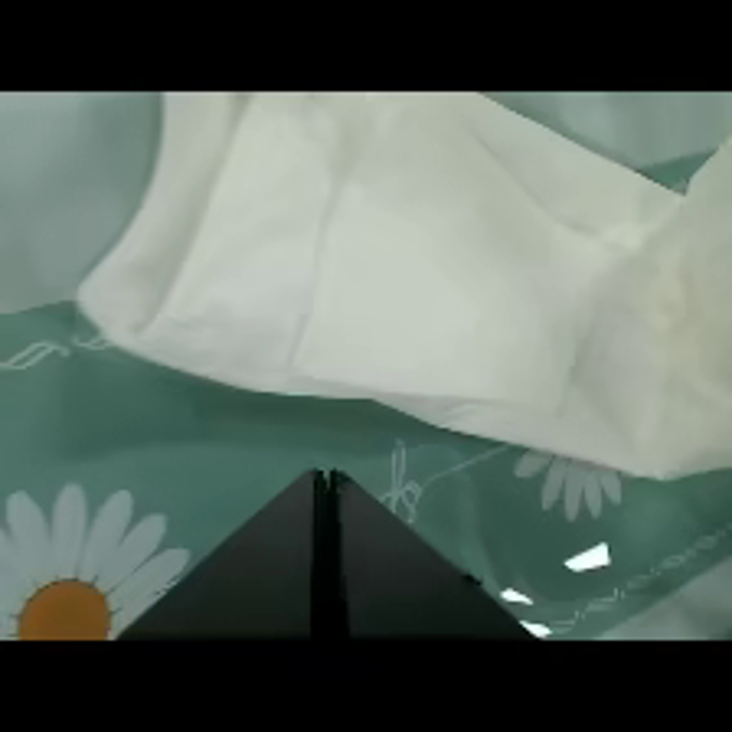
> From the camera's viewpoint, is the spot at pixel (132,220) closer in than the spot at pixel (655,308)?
Yes.
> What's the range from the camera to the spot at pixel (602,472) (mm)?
486
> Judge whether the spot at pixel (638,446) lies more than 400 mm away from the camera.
Yes.
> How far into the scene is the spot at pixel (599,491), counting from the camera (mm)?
484
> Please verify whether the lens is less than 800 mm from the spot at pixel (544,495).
Yes.
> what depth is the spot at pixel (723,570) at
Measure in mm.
542
